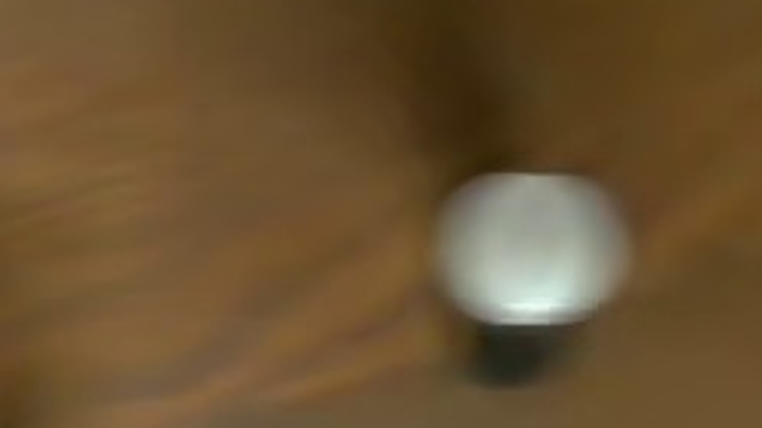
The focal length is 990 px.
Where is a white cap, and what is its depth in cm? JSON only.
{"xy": [529, 226], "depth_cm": 20.0}
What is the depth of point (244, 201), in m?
0.32
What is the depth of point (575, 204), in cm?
20.1
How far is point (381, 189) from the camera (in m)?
0.32
